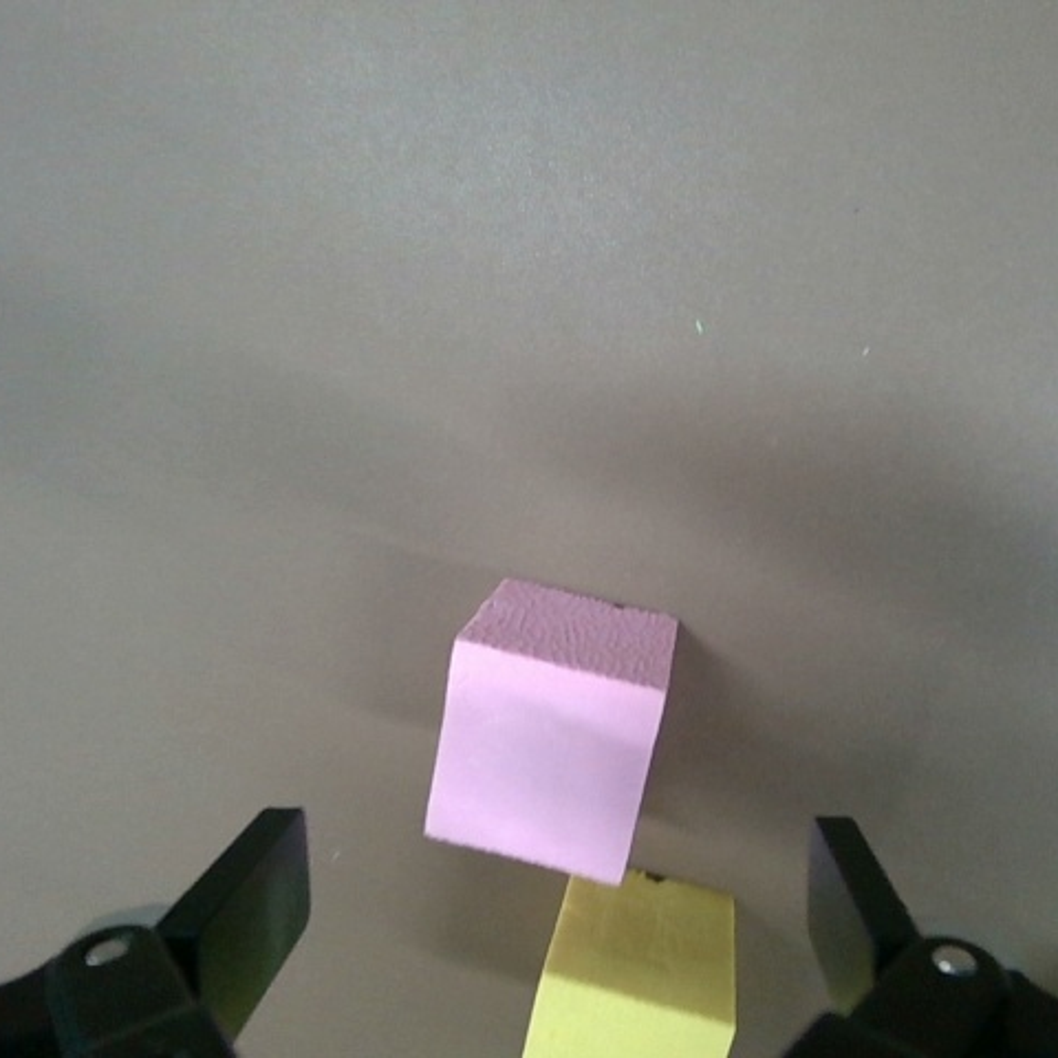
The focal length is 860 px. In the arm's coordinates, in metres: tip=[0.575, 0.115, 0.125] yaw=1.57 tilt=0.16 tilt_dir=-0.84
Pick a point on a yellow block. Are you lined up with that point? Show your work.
Yellow block: at (638, 975)
Where the gripper would land: (607, 712)
Gap right in the picture: about 0.007 m
Gap up in the picture: about -0.090 m
Picture right, in the arm's axes = (cos(yaw), sin(yaw)) = (cos(1.57), sin(1.57)) = (0.001, 1.000)
Picture up, in the arm's axes = (-sin(yaw), cos(yaw)) = (-1.000, 0.001)
Move = gap right * picture right + gap up * picture up = 0.007 * (0.001, 1.000) + (-0.090) * (-1.000, 0.001) = (0.090, 0.007) m
Goal = tip + move = (0.575, 0.115) + (0.090, 0.007) = (0.665, 0.122) m
Length of the move = sqrt(0.090^2 + 0.007^2) = 0.090 m
Lined up (within 0.02 m)? 0.090 >= 0.02, so no
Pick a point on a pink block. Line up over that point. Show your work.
Pink block: at (558, 673)
Where the gripper would land: (607, 712)
Gap right in the picture: about -0.013 m
Gap up in the picture: about 0.011 m
Picture right, in the arm's axes = (cos(yaw), sin(yaw)) = (cos(1.57), sin(1.57)) = (0.001, 1.000)
Picture up, in the arm's axes = (-sin(yaw), cos(yaw)) = (-1.000, 0.001)
Move = gap right * picture right + gap up * picture up = -0.013 * (0.001, 1.000) + 0.011 * (-1.000, 0.001) = (-0.011, -0.013) m
Goal = tip + move = (0.575, 0.115) + (-0.011, -0.013) = (0.564, 0.102) m
Length of the move = sqrt((-0.011)^2 + (-0.013)^2) = 0.017 m
Lined up to begin with (within 0.02 m)? 0.017 < 0.02, so yes
